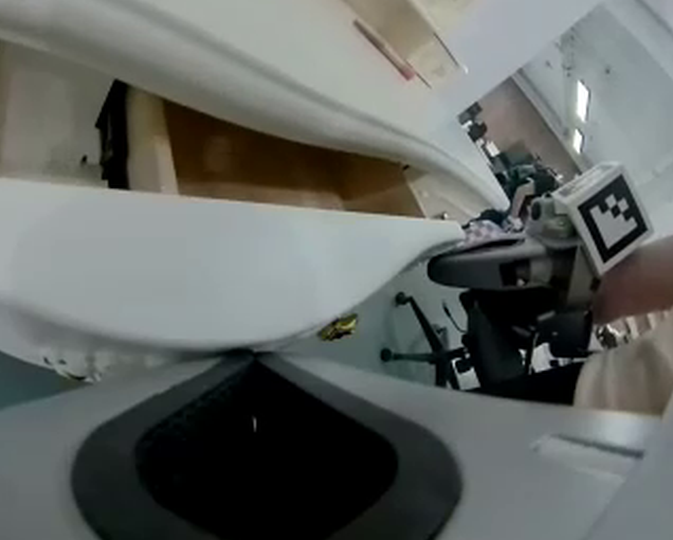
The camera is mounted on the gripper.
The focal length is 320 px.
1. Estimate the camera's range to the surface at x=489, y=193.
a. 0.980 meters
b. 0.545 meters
b
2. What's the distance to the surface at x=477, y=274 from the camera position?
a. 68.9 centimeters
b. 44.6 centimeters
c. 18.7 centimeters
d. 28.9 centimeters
d
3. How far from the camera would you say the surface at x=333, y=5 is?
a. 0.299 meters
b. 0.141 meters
a
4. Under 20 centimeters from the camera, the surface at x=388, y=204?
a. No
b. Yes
a
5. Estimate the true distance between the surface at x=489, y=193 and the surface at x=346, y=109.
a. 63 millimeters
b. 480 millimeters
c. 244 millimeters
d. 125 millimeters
b
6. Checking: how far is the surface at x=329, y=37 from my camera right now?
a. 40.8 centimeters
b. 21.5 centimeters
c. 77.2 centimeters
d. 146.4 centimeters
b
